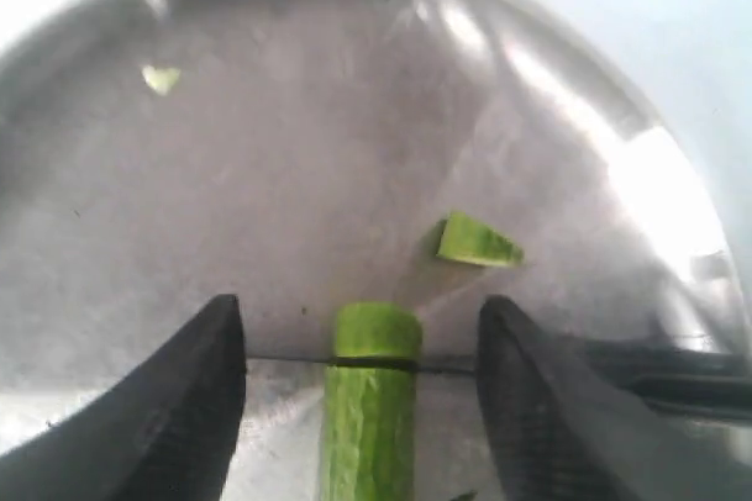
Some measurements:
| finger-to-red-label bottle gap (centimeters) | not in the image |
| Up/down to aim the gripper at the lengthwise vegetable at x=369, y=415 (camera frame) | down |
